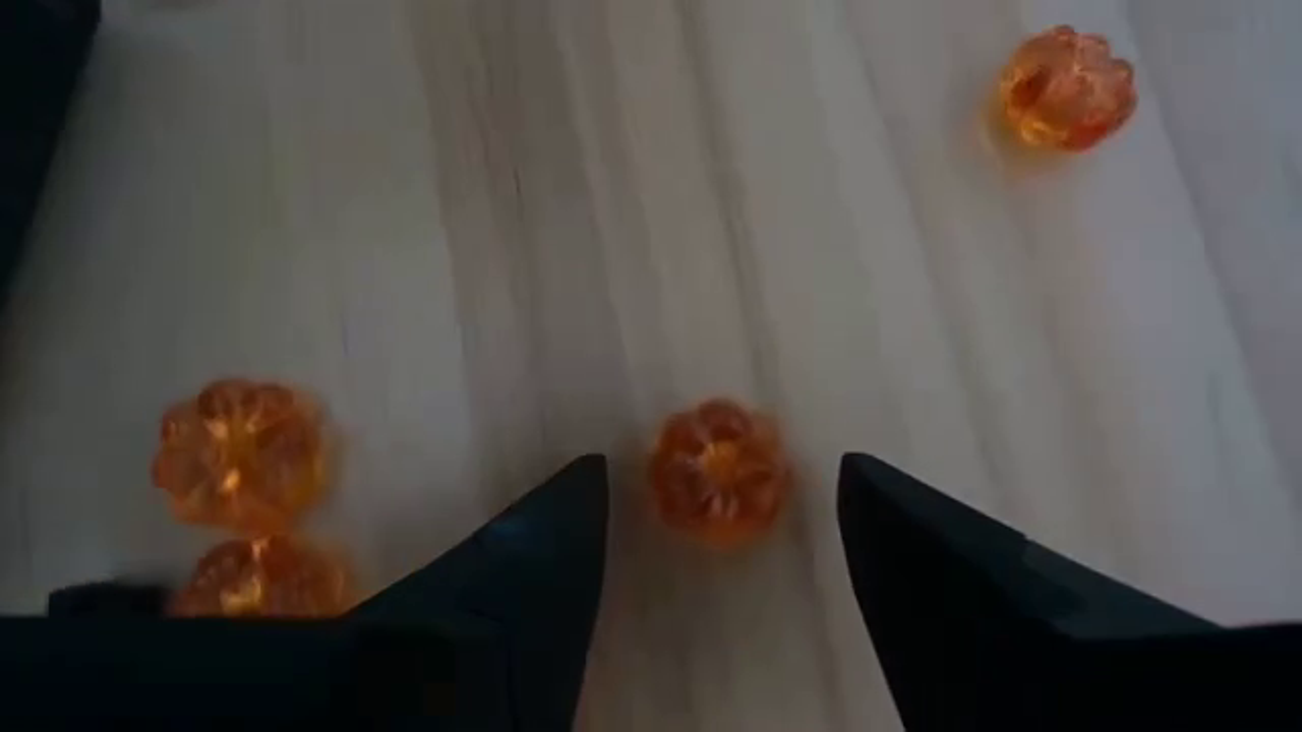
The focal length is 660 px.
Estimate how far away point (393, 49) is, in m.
0.12
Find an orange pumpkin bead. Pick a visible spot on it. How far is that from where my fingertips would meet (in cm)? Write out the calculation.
Where the fingertips would meet: pixel (723, 482), depth ≈ 10.9 cm
Orange pumpkin bead: pixel (241, 446), depth ≈ 9.9 cm
Ahead = object depth − fingertip depth = 9.9 − 10.9 = -1.0 cm
Right of the fingertips ≈ -7.4 cm
Down from the fingertips ≈ -0.7 cm
Distance = √(ahead² + right² + down²) = √((-1.0)² + (-7.4)² + (-0.7)²) = 7.5 cm
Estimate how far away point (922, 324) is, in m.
0.12
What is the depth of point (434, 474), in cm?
10.7
